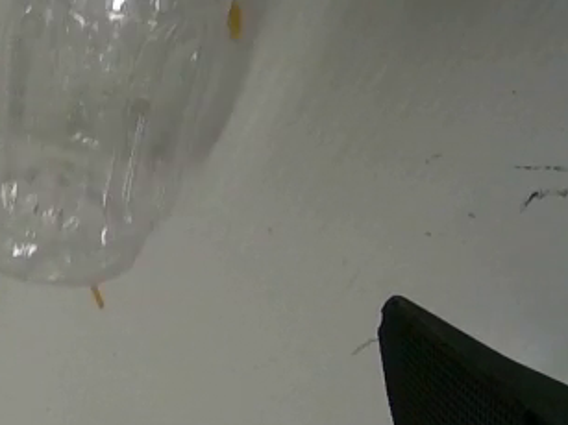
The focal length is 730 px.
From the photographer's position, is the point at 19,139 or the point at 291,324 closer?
the point at 19,139

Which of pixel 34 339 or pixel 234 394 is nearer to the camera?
pixel 34 339

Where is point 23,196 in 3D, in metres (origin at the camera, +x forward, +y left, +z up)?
(0.239, 0.089, 0.005)

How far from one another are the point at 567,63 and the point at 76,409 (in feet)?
0.774

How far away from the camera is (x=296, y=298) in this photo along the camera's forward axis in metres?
0.274

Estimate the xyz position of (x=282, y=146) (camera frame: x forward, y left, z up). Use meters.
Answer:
(0.232, 0.001, 0.021)

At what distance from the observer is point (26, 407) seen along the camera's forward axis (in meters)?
0.311

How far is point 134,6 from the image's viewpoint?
0.657 feet

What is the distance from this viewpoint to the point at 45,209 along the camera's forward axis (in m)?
0.243

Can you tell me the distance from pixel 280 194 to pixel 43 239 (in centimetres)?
8.6

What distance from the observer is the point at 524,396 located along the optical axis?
0.314 feet

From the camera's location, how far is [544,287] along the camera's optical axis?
276 mm

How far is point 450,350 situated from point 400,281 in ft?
0.518

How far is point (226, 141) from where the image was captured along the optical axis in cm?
22.9

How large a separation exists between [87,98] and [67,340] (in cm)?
11.4

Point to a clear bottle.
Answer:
(95, 50)

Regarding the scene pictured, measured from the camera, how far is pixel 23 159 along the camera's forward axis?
23.0 centimetres

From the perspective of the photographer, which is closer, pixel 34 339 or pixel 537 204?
pixel 537 204
